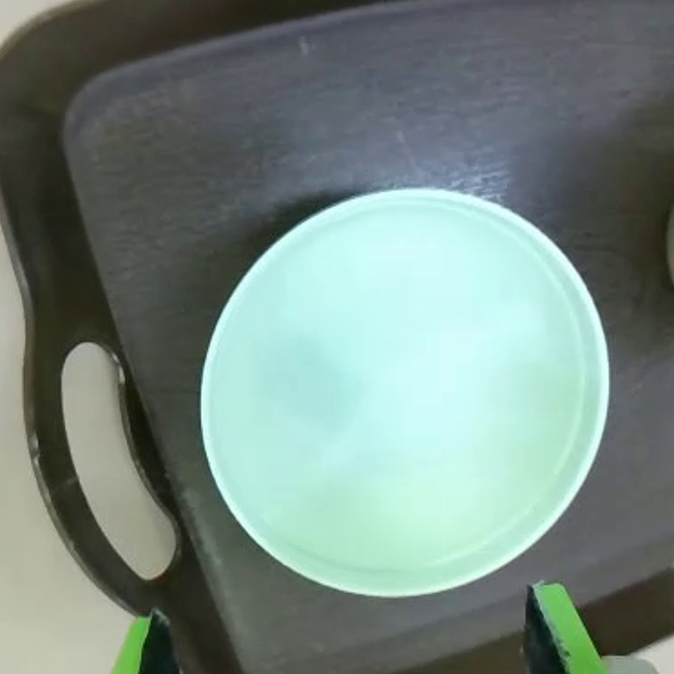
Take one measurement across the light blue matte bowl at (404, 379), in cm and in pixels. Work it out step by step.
True size ≈ 12.4 cm
Edges: (404, 191), (404, 595)
Apparent size = 595 − 191 = 404 px
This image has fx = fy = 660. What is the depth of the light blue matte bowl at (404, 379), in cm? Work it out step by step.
Distance from the camera = focal length × true size / apparent size = 660 × 12.4 / 404 = 20.3 cm
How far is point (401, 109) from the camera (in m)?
0.204
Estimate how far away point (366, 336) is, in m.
0.209
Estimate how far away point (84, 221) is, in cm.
19.5
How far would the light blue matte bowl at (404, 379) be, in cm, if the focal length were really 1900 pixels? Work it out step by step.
Distance from the camera = focal length × true size / apparent size = 1900 × 12.4 / 404 = 58.3 cm
